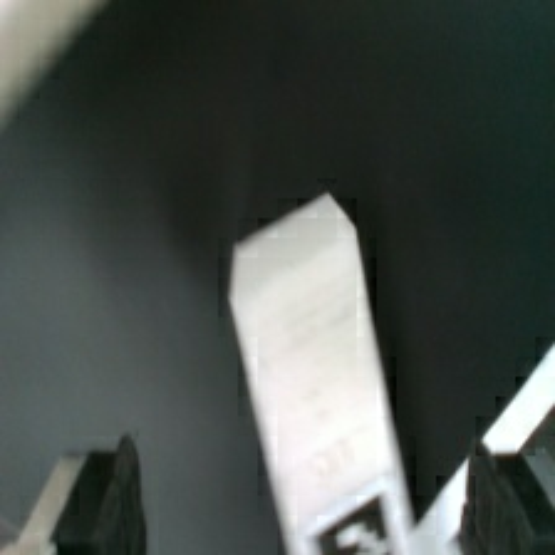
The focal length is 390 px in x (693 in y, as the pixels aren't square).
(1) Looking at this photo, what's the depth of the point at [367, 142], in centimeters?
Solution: Roughly 11.9 centimeters.
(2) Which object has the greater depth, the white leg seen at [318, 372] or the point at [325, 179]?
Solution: The point at [325, 179], I'd say.
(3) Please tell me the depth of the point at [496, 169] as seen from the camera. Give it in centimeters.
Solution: About 12.3 centimeters.
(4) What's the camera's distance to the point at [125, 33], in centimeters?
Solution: The camera is 11.0 centimeters from the point at [125, 33].
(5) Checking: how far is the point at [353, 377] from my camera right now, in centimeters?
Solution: Its depth is about 9.7 centimeters.
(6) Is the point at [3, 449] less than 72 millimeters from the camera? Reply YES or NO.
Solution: NO
